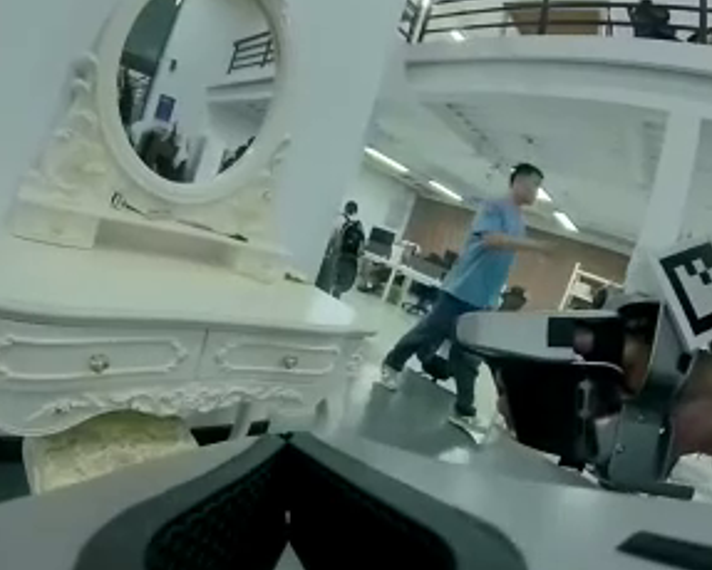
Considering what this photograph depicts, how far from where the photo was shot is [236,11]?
2.622ft

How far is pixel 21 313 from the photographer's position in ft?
1.31

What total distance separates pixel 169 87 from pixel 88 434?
83.4 centimetres

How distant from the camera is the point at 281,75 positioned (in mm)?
934

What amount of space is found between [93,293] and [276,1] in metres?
0.86

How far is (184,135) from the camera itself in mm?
841

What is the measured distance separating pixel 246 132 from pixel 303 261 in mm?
455

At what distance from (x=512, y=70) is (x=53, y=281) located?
9.185ft

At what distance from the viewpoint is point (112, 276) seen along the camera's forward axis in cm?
61.3

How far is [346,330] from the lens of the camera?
0.92 meters

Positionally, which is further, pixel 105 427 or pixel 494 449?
pixel 494 449

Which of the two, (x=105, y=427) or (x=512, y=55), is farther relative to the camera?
(x=512, y=55)

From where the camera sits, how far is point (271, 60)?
92.1 cm

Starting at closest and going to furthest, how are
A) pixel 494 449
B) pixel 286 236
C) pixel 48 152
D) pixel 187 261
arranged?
pixel 48 152 → pixel 187 261 → pixel 286 236 → pixel 494 449

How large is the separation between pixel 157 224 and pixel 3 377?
485 millimetres

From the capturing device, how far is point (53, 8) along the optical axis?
1.653ft

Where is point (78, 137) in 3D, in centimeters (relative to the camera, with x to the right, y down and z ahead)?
(-60.2, -32.7, 64.0)

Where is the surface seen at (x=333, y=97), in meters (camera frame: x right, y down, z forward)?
(-0.053, -0.575, 1.071)

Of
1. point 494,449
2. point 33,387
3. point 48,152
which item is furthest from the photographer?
point 494,449

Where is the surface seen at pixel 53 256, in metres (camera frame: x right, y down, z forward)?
(-0.573, -0.048, 0.566)

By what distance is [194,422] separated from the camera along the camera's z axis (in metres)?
1.29

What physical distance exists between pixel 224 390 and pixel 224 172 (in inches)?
23.11
